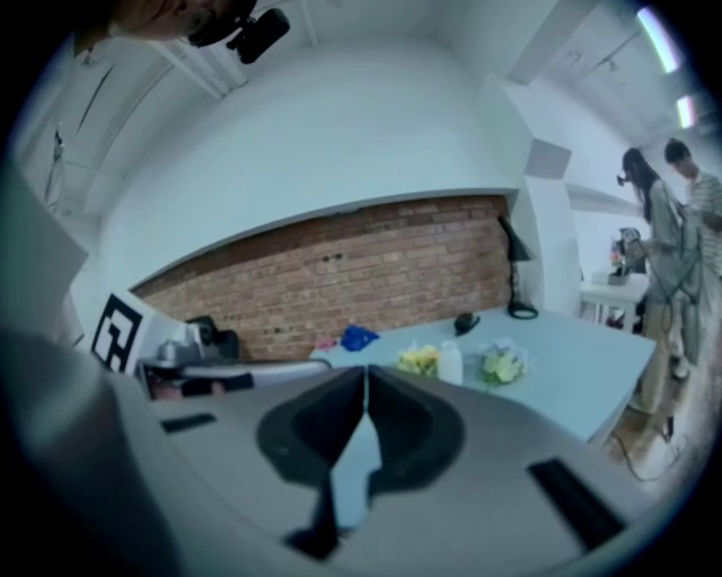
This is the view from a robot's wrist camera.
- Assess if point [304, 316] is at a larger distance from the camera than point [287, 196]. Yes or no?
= Yes
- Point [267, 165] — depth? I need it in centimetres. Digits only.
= 73.3
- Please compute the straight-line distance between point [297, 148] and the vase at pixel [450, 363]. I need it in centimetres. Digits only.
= 113.0
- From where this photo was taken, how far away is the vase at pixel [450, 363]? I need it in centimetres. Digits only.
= 36.7
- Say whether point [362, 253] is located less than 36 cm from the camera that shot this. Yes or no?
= No
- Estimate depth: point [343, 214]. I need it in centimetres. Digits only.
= 86.9
